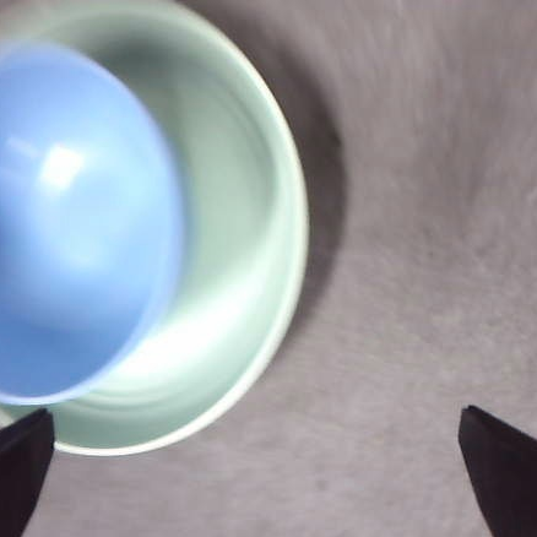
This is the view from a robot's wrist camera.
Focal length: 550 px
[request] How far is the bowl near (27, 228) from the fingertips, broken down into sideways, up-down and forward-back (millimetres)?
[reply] left by 114, up by 2, forward by 164
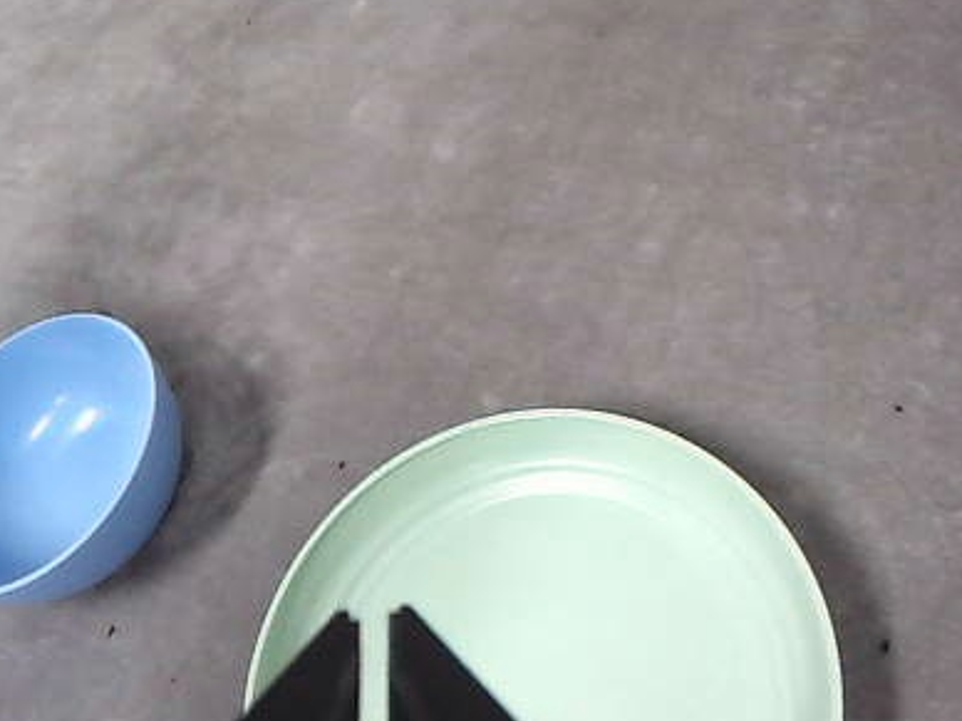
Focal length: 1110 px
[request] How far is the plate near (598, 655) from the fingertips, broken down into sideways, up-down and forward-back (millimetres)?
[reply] right by 77, down by 152, forward by 214
